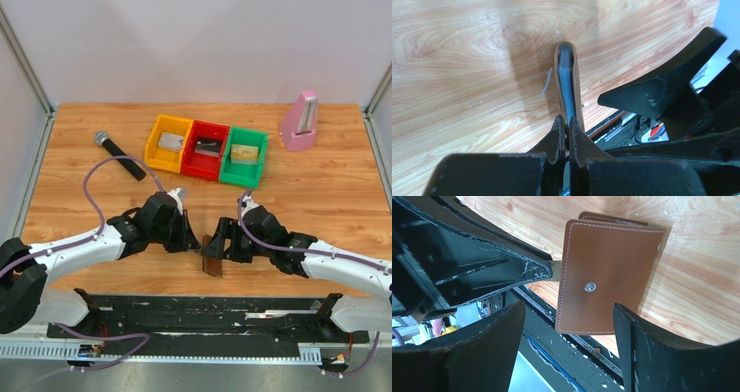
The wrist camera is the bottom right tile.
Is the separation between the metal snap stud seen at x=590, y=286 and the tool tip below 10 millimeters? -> Nope.
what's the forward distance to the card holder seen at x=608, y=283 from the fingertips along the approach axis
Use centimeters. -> 2.2 centimeters.
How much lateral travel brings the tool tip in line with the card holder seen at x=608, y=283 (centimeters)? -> Right: 3.3 centimeters.
